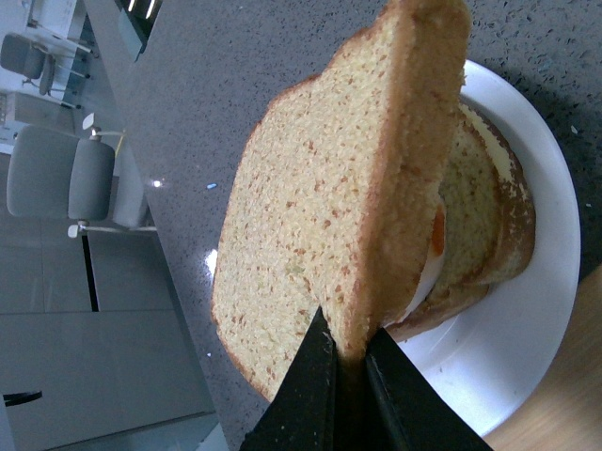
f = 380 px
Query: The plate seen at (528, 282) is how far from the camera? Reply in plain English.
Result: About 13.8 centimeters from the camera.
